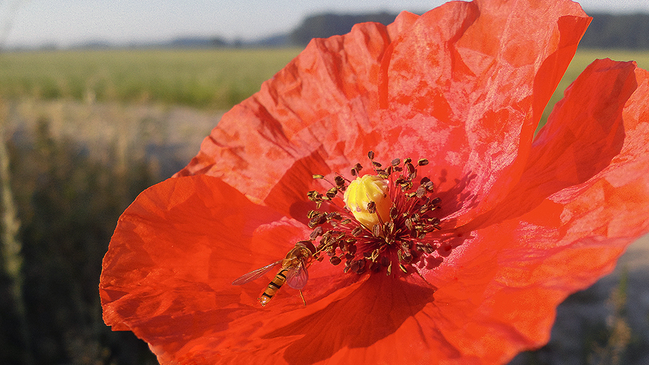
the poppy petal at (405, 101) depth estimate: 4 inches
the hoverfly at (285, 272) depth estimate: 3 inches
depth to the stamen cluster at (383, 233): 4 inches
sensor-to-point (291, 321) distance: 3 inches
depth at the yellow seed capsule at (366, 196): 4 inches
